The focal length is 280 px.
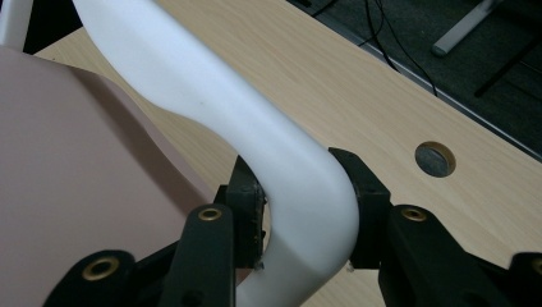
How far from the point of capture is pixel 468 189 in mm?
329

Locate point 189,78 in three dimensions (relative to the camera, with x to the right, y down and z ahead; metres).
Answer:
(-0.025, -0.023, 0.086)

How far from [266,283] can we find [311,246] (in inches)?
0.86

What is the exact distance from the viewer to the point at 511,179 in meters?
0.334

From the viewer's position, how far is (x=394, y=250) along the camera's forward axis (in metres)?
0.066

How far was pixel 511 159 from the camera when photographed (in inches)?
13.58

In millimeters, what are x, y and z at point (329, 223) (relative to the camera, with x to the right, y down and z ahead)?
(16, 19, 75)

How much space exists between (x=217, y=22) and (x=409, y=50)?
3.604 feet

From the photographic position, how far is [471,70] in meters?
1.199

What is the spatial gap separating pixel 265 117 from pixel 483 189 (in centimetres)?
36.1

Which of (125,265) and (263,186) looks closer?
(125,265)

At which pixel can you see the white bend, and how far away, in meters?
[301, 192], 0.076 meters

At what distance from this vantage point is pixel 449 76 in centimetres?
118.8

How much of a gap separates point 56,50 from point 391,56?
1221 mm

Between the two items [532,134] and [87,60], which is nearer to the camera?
[87,60]

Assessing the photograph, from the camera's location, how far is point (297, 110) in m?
0.382

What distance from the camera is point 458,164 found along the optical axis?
344mm

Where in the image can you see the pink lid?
(77, 186)

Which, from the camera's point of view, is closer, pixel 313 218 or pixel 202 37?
pixel 313 218
